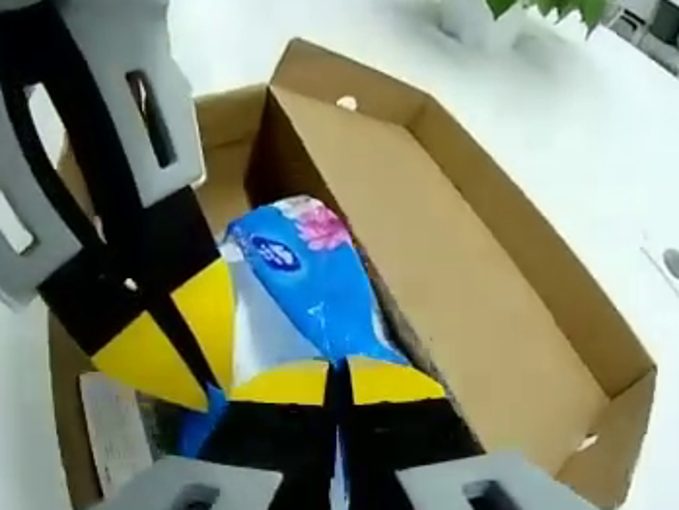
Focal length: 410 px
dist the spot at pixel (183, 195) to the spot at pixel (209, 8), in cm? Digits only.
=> 62.6
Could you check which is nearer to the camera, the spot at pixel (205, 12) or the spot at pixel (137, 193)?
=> spot at pixel (137, 193)
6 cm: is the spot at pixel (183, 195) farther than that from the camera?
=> Yes.
